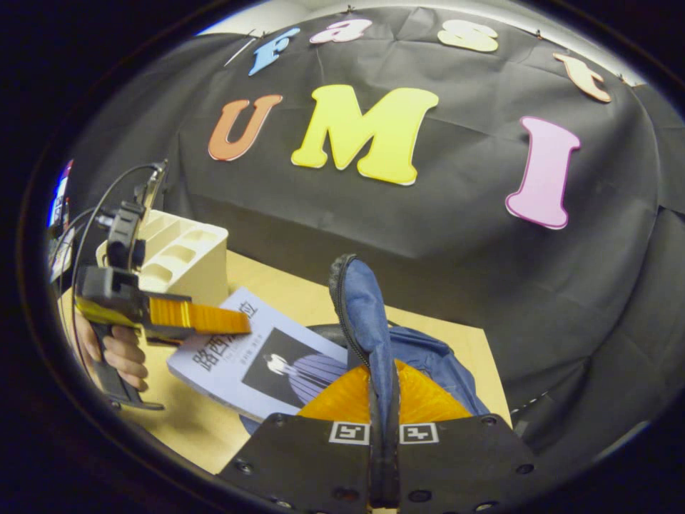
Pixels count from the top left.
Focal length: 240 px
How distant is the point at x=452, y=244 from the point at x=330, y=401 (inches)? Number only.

19.5

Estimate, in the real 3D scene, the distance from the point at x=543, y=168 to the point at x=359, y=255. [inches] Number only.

20.3

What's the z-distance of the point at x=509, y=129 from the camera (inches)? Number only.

13.8

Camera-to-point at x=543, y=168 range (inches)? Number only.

13.0

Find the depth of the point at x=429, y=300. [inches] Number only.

23.0

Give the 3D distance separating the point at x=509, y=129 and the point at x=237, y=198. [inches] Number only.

31.8

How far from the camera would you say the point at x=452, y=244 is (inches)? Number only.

19.5

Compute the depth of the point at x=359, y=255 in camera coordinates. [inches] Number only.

23.8

